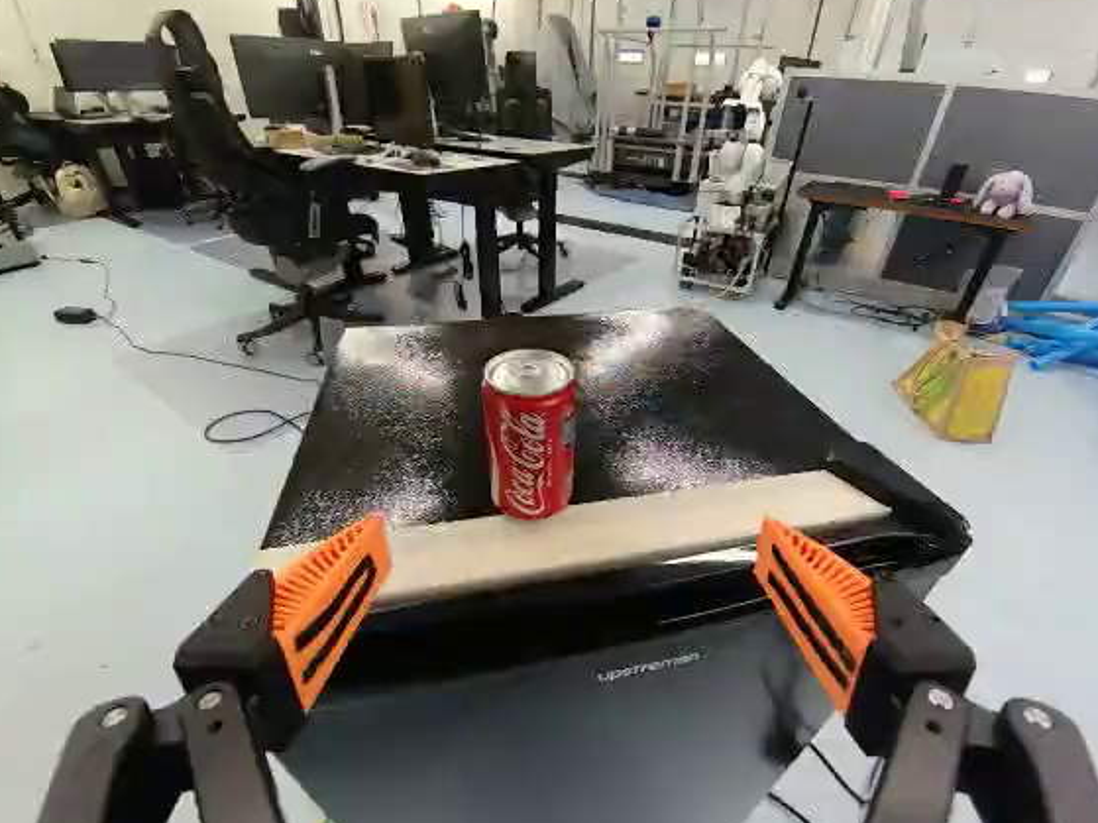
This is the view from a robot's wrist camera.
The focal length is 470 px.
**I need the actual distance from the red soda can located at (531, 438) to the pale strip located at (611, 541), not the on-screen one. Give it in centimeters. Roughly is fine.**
9

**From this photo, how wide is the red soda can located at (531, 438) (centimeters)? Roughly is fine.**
5

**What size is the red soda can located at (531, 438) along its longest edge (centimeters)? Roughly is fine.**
11

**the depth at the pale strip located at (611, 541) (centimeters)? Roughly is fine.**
31

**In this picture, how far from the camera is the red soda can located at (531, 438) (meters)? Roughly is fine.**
0.28

